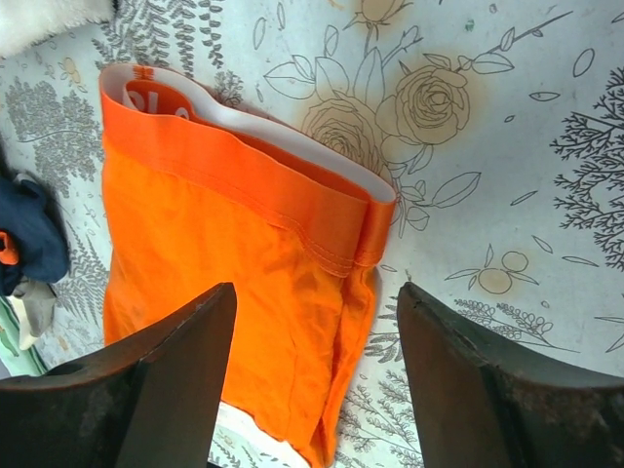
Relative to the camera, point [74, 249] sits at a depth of 36 centimetres.
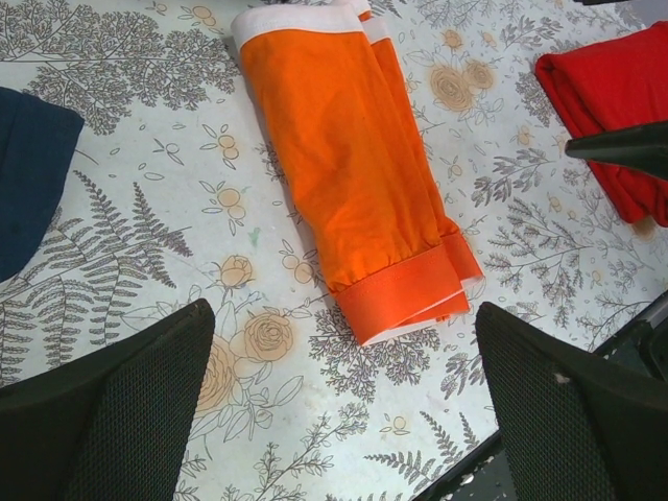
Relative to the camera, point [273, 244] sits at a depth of 26 centimetres.
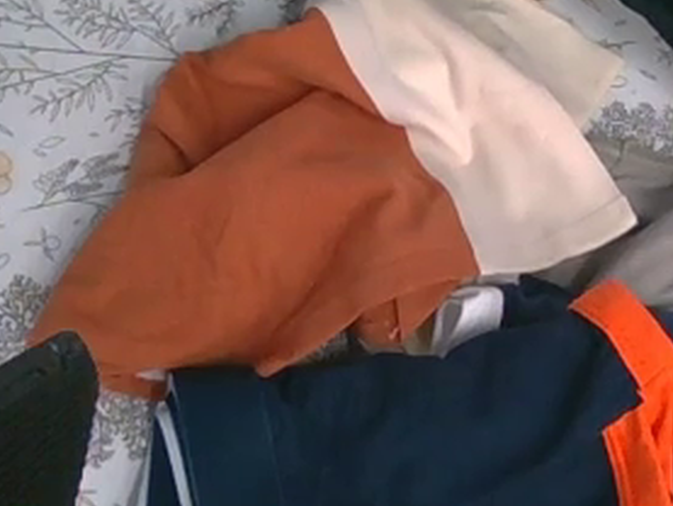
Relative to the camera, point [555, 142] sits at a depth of 42 centimetres.
